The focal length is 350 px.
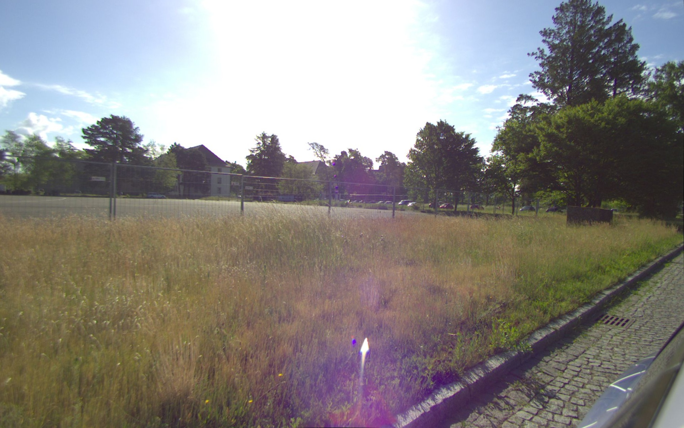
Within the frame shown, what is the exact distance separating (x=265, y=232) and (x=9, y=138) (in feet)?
318

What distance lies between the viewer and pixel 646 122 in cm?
2881

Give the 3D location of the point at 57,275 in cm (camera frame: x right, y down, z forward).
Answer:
(-281, 64, 355)

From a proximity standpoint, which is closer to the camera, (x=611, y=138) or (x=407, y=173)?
(x=611, y=138)

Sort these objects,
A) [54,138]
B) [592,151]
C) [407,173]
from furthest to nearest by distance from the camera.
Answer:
[54,138] → [407,173] → [592,151]

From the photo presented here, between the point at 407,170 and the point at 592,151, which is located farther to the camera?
the point at 407,170

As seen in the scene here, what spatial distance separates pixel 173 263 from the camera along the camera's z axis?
477 centimetres

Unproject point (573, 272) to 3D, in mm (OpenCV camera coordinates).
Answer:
(4496, 1143, 6728)

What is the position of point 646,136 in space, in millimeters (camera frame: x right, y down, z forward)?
(25357, -5751, 28980)

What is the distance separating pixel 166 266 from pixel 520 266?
577 centimetres

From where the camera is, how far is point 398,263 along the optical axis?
22.2 feet

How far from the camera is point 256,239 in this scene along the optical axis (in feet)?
20.5

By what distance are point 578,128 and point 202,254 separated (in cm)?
3478

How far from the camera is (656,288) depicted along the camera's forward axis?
23.6 ft

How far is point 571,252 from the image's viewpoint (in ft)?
26.8

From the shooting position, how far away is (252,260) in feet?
19.4

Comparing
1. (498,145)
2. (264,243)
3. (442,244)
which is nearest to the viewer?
(264,243)

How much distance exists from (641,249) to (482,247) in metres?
6.36

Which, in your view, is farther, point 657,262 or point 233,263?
point 657,262

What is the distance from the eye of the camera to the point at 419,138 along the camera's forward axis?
46091 mm

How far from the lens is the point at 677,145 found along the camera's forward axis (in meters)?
28.2

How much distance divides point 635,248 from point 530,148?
30533mm

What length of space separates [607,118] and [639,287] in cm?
3025
